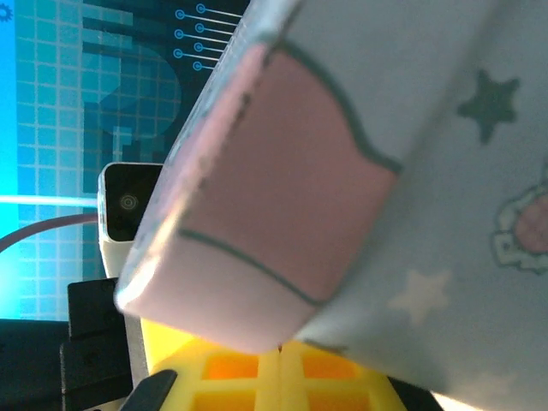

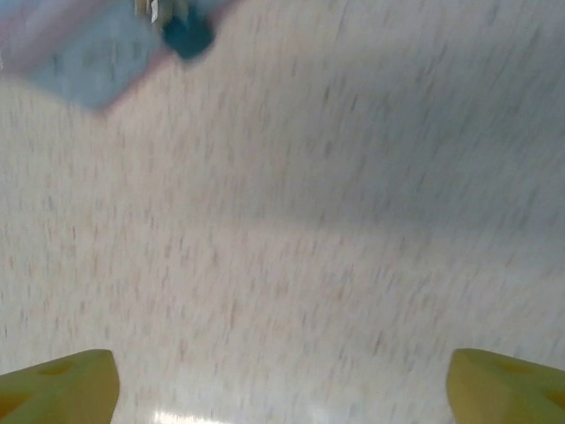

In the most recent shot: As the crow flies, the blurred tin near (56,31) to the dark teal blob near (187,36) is 65 millimetres.
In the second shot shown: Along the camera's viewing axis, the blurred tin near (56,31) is 184 millimetres out.
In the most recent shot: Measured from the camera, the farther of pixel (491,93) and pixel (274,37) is pixel (274,37).
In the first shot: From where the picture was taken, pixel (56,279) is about 660 millimetres away.
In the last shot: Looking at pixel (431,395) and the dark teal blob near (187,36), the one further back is the dark teal blob near (187,36).
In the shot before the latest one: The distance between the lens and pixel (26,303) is 652 millimetres.
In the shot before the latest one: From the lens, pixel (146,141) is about 674 millimetres away.
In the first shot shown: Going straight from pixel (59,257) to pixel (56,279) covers 46 millimetres.
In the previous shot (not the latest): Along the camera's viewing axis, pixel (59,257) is 656 millimetres out.
